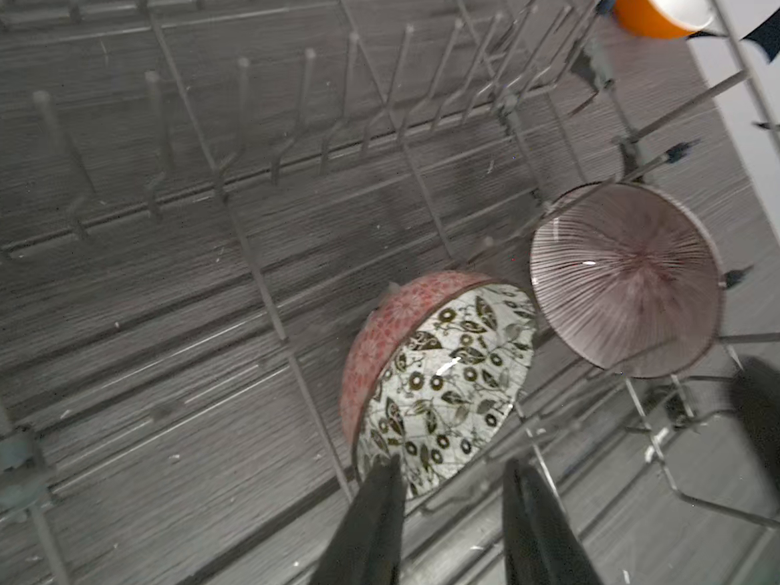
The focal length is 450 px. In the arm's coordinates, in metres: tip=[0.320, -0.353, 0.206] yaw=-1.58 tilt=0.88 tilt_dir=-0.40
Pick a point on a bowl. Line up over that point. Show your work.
Bowl: pixel (440, 357)
Where the gripper would land: (446, 494)
Gap right in the picture ≈ 0.064 m
Gap up in the picture ≈ 0.041 m
Picture right, in the arm's axes = (cos(yaw), sin(yaw)) = (cos(-1.58), sin(-1.58)) = (-0.009, -1.000)
Picture up, in the arm's axes = (-sin(yaw), cos(yaw)) = (1.000, -0.009)
Move = gap right × picture right + gap up × picture up = 0.064 × (-0.009, -1.000) + 0.041 × (1.000, -0.009) = (0.040, -0.064) m
Target = tip + move = (0.320, -0.353) + (0.040, -0.064) = (0.360, -0.417) m
Length of the move = √(0.040² + (-0.064)²) = 0.075 m
Lined up to begin with (within 0.02 m)? 0.075 ≥ 0.02, so no
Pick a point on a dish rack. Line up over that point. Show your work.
Dish rack: pixel (435, 11)
Where the gripper would land: (446, 494)
Gap right in the picture ≈ 0.072 m (as if seen from straight overhead; perspective puts the point's pixel left of the landing spot)
Gap up in the picture ≈ 0.302 m
Picture right, in the arm's axes = (cos(yaw), sin(yaw)) = (cos(-1.58), sin(-1.58)) = (-0.009, -1.000)
Picture up, in the arm's axes = (-sin(yaw), cos(yaw)) = (1.000, -0.009)
Move = gap right × picture right + gap up × picture up = 0.072 × (-0.009, -1.000) + 0.302 × (1.000, -0.009) = (0.301, -0.075) m
Target = tip + move = (0.320, -0.353) + (0.301, -0.075) = (0.621, -0.428) m
Length of the move = √(0.301² + (-0.075)²) = 0.310 m
Lined up to begin with (within 0.02 m)? 0.310 ≥ 0.02, so no
